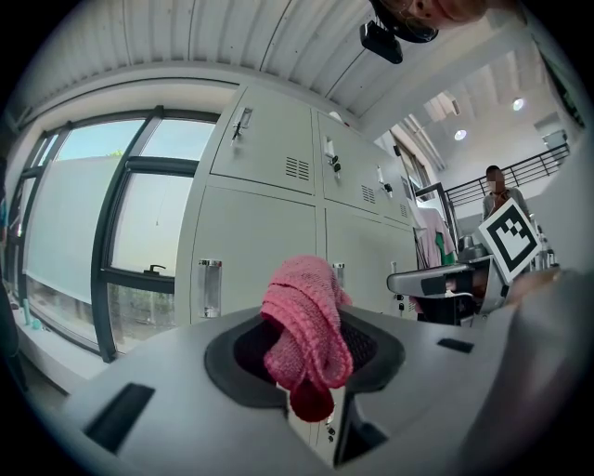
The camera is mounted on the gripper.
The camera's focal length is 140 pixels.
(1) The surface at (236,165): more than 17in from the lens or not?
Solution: no
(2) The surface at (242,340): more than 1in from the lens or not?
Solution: yes
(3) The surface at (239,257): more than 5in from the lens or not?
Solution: yes
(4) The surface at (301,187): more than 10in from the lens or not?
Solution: yes
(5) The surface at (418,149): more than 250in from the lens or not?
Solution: no
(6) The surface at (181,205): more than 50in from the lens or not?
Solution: no
